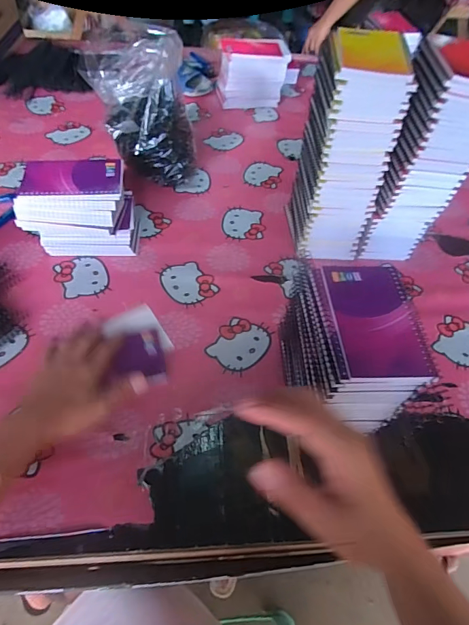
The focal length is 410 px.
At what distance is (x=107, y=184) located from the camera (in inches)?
22.16

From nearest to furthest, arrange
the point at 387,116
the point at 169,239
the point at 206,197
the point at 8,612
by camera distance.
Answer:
the point at 387,116
the point at 169,239
the point at 206,197
the point at 8,612

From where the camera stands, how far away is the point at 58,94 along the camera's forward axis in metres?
0.94

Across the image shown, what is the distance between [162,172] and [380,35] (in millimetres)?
394

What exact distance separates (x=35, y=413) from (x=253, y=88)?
849mm

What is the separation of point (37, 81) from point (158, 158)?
497mm

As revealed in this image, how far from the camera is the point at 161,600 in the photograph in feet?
1.70

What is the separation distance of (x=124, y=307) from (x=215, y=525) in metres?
0.31

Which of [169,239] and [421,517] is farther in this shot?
[169,239]

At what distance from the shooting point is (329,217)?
603 millimetres

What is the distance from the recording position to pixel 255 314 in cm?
58.7

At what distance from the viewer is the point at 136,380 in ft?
1.55

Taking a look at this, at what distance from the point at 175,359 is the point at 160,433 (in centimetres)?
9.9

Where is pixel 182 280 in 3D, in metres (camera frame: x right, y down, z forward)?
(-0.079, -0.048, 0.616)

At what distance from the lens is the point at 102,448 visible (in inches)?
17.91

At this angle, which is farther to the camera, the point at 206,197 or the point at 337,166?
the point at 206,197

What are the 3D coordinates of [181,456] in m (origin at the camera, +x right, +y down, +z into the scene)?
(-0.059, 0.162, 0.457)

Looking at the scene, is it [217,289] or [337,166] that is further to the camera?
[217,289]

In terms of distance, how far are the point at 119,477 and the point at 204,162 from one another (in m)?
0.61

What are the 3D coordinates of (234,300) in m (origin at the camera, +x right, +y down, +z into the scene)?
(-0.001, -0.018, 0.602)

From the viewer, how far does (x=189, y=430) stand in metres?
0.48

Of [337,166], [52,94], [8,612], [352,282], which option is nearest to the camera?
[352,282]

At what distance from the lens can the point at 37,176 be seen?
0.57 m
